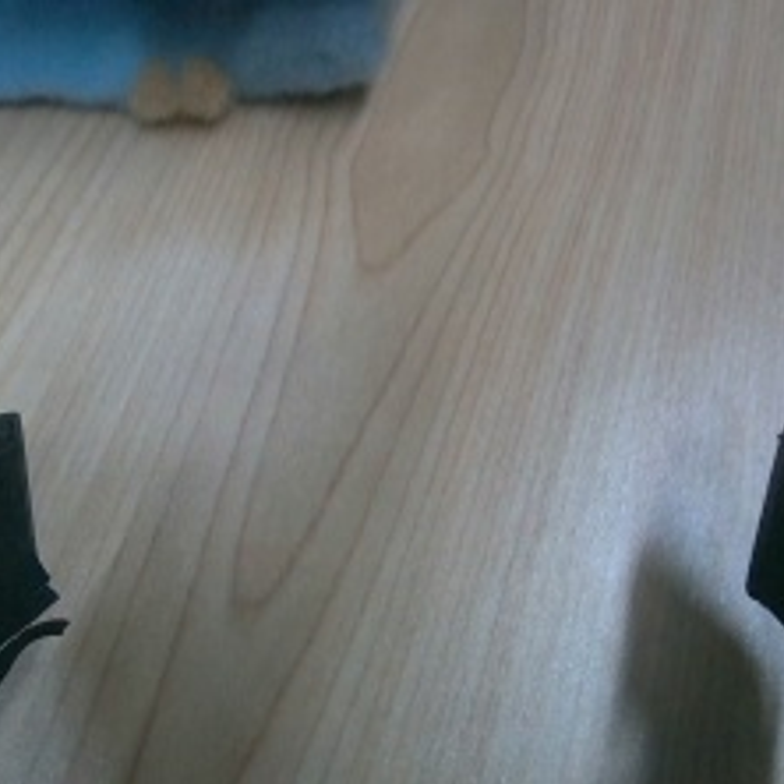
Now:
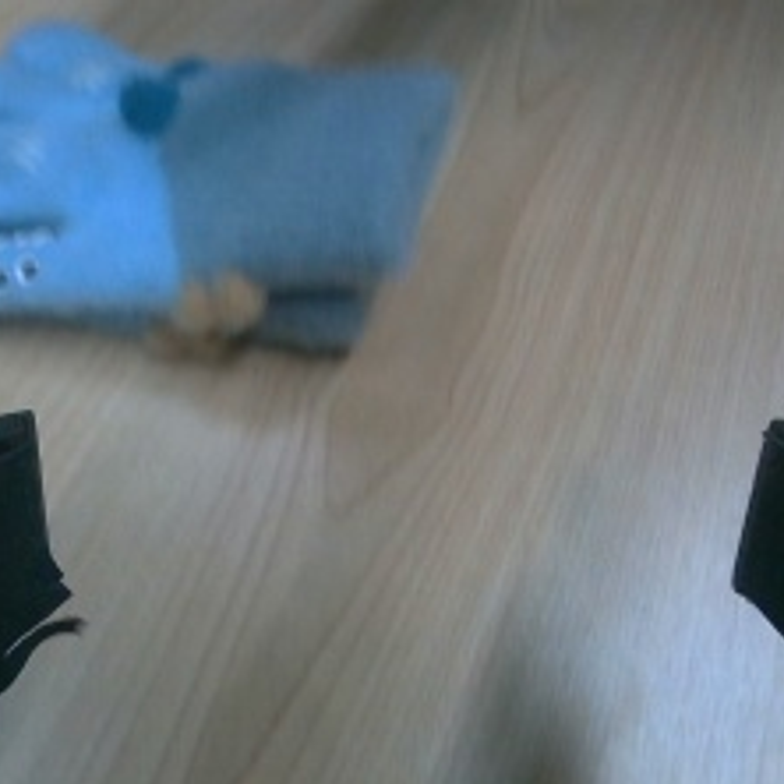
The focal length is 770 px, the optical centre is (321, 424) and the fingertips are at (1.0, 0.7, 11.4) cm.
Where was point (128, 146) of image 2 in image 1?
out of view
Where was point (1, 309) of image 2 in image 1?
out of view
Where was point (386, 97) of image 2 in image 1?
out of view
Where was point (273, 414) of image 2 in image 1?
[285, 183]
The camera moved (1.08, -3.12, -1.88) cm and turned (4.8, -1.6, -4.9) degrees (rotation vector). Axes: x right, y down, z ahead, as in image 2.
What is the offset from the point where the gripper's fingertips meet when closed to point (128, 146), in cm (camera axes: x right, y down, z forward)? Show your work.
Match in image 1: out of view, so can't triangulate
Depth ≈ 16.7 cm
Right of the camera = (x − centre x) × depth / focal length = (128 − 321) × 16.7 / 770 = -4.2 cm
Down from the camera = (y − centre y) × depth / focal length = (146 − 424) × 16.7 / 770 = -6.0 cm
Offset = (right, down, depth) − fingertips = (-4.2, -6.0, 16.7) − (1.0, 0.7, 11.4) = (-5.2, -6.7, 5.3) cm
Would the fingertips close on that exact spot? no
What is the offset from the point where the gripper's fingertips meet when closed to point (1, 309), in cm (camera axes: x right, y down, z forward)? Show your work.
Match in image 1: out of view, so can't triangulate
Depth ≈ 16.6 cm
Right of the camera = (x − centre x) × depth / focal length = (1 − 321) × 16.6 / 770 = -6.9 cm
Down from the camera = (y − centre y) × depth / focal length = (309 − 424) × 16.6 / 770 = -2.5 cm
Offset = (right, down, depth) − fingertips = (-6.9, -2.5, 16.6) − (1.0, 0.7, 11.4) = (-7.9, -3.2, 5.2) cm
Would the fingertips close on that exact spot? no
